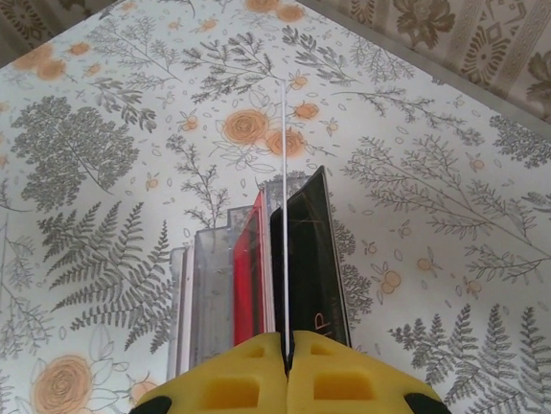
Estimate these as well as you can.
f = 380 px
Checking: how far is the spot at pixel [289, 381] from my camera right now? Give it in inches. Format: JSON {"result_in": 2.6}
From the camera's point of view, is the spot at pixel [436, 356] or the spot at pixel [412, 214] farther away? Format: JSON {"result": "spot at pixel [412, 214]"}
How much farther from the camera is the spot at pixel [350, 173] than the spot at pixel [510, 408]? Give it in inches. Format: JSON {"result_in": 3.5}
Pick the nearer of the spot at pixel [470, 413] and the spot at pixel [501, 11]. Format: JSON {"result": "spot at pixel [470, 413]"}
What's the as-the-crow-flies distance from the spot at pixel [510, 408] to the spot at pixel [289, 381]? Give it in inches. Format: JSON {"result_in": 8.3}
Roughly how far is the spot at pixel [501, 11] from the spot at pixel [350, 173] in the actual scene? Give it in inches. Format: JSON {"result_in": 6.9}
